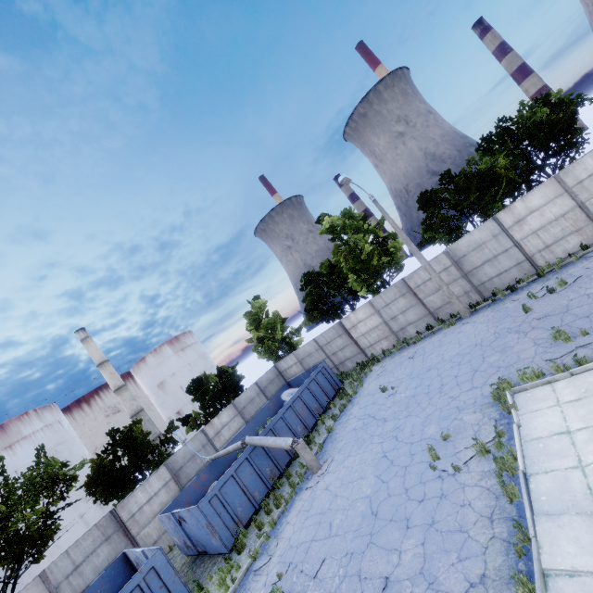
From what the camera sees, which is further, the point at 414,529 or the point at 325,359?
the point at 325,359

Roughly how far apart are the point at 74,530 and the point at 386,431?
42832mm

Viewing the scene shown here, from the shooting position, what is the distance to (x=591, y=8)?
213ft

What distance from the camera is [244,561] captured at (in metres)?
10.5

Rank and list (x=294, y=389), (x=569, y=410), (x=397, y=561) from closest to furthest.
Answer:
(x=397, y=561) < (x=569, y=410) < (x=294, y=389)

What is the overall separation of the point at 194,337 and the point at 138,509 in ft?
147

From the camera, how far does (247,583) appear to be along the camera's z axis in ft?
30.8

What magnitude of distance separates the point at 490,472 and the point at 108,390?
292 feet

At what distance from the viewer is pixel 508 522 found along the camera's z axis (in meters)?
5.82

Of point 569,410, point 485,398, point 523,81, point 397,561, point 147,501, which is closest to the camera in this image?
point 397,561

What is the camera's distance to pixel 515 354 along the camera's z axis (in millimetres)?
10547

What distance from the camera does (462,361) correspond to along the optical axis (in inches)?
497

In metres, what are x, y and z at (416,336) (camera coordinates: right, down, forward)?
(7.54, 2.53, 18.62)

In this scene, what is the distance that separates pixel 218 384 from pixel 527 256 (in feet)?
79.1

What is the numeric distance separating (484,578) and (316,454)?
9.59m

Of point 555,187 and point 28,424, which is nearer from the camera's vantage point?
point 555,187

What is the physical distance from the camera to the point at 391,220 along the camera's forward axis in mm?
17188

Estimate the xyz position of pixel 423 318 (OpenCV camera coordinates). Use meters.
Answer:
(8.28, 1.42, 19.28)

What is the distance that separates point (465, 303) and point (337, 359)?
10.1 metres

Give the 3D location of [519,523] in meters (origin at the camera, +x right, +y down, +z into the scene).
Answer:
(4.15, 4.24, 5.52)

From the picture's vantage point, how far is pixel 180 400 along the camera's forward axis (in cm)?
5197

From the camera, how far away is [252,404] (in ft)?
77.8

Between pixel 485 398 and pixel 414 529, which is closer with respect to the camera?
pixel 414 529
